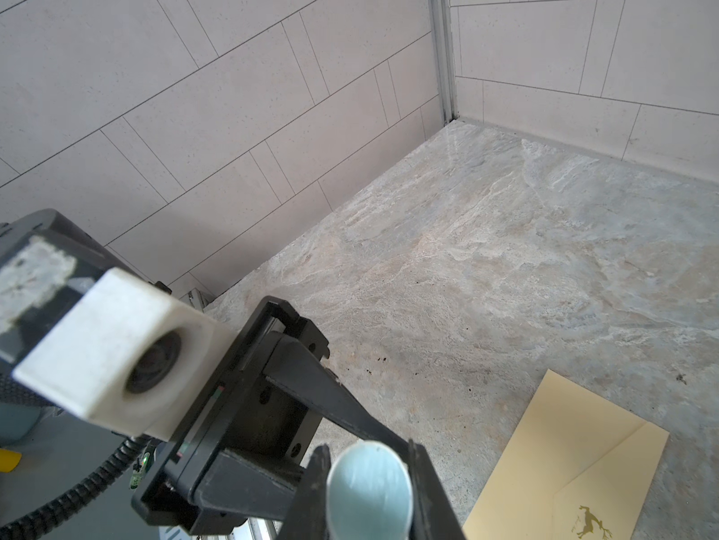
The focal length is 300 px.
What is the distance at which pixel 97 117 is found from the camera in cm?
49.4

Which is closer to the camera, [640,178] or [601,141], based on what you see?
[640,178]

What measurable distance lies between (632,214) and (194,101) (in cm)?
71.0

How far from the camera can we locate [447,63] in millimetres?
722

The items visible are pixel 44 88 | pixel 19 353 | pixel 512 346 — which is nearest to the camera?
pixel 19 353

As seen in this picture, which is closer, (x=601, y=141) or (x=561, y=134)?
(x=601, y=141)

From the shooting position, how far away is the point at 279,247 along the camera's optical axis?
74.0 centimetres

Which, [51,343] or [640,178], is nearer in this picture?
[51,343]

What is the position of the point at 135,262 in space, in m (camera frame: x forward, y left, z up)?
(0.606, 0.430, 0.012)

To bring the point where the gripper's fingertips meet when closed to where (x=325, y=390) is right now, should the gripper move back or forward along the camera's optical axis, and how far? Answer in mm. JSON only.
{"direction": "forward", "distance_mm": 39}

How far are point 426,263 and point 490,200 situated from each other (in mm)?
169

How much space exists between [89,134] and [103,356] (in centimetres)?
58.4

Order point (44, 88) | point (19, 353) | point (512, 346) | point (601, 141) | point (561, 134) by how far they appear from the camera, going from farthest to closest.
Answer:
1. point (561, 134)
2. point (601, 141)
3. point (44, 88)
4. point (512, 346)
5. point (19, 353)

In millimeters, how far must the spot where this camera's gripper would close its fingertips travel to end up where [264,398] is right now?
72

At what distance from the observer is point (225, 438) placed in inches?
4.99

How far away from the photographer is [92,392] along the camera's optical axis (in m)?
0.076

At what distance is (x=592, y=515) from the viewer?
9.88 inches

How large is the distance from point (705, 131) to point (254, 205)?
75.6cm

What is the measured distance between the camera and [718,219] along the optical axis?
383 millimetres

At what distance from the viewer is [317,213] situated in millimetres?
755

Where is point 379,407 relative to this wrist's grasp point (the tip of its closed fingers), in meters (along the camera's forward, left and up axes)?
(0.291, -0.024, -0.111)

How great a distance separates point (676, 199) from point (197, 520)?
0.633 meters

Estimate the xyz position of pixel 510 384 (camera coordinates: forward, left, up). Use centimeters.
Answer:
(34.5, -18.1, -12.9)

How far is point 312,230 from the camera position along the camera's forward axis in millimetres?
673

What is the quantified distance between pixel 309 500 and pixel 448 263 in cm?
45.6

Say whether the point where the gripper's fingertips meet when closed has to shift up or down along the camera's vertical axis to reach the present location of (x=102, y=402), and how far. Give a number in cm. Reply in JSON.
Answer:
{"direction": "up", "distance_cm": 2.5}

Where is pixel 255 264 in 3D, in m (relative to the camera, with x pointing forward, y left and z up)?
(0.729, 0.244, 0.009)
